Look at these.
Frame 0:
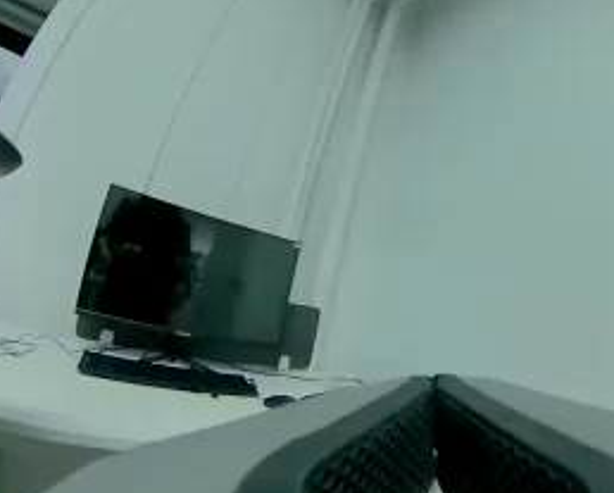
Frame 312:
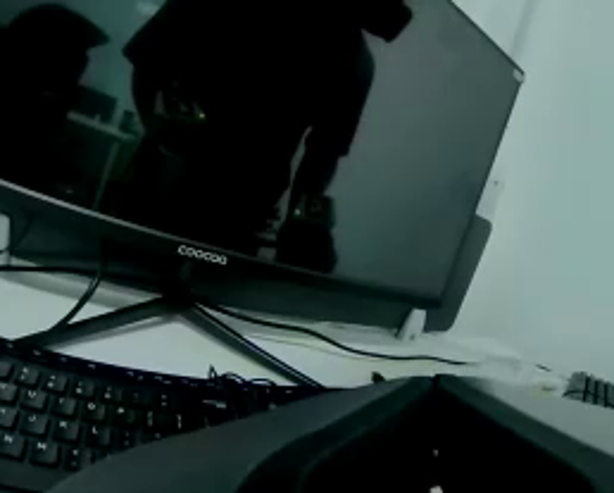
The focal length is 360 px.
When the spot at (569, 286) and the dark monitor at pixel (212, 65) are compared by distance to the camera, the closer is the dark monitor at pixel (212, 65).
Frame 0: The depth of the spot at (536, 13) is 114 cm.
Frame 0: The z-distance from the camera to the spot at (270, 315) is 123 cm.
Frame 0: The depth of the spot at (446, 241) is 134 cm.
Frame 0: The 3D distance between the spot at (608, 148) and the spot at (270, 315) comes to 123 cm.
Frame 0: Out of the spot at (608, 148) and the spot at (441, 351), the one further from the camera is the spot at (441, 351).
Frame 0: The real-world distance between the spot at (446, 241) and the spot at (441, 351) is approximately 43 cm.
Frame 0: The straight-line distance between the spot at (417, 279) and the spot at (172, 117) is 112 cm.
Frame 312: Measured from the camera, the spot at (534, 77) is 63 cm away.
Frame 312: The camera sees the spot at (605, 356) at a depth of 60 cm.
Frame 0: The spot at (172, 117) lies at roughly 131 cm from the camera.
